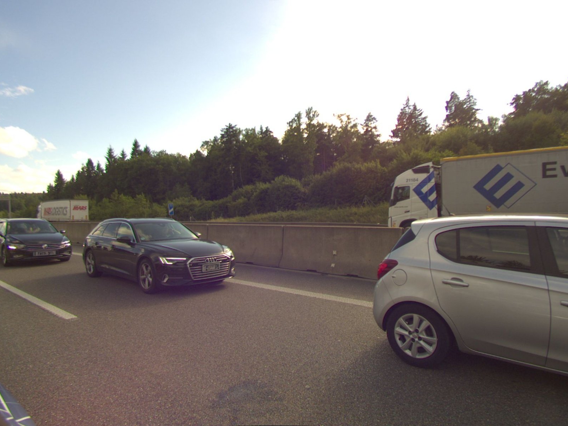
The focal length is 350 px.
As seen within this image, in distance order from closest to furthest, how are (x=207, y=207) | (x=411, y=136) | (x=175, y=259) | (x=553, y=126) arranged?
(x=175, y=259), (x=553, y=126), (x=207, y=207), (x=411, y=136)

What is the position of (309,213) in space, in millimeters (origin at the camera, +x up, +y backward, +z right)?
(-29, -38544, 2753)

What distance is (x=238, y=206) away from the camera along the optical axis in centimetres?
5451

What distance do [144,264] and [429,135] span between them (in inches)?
2688

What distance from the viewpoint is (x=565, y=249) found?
286 centimetres

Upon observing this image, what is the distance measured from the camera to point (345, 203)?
1650 inches

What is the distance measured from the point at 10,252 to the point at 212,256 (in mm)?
7702

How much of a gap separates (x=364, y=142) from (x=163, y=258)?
208 feet

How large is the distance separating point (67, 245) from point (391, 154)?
5358 cm

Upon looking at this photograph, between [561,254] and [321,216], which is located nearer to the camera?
[561,254]

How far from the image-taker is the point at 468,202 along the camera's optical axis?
16960 mm

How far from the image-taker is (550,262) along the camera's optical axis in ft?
9.43

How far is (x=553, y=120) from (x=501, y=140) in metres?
6.59

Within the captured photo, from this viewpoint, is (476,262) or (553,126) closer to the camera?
(476,262)

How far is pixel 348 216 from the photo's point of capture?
33463 millimetres

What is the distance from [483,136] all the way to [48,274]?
58.1 metres

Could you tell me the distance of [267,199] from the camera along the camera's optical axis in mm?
50828

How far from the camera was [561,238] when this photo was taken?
290 cm

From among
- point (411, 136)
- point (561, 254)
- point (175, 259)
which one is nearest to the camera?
point (561, 254)

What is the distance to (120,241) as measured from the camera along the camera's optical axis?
730 centimetres

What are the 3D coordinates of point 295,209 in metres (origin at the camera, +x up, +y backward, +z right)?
(0.47, -46.56, 1.51)

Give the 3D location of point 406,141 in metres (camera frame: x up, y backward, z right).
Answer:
(12.89, -65.77, 22.55)
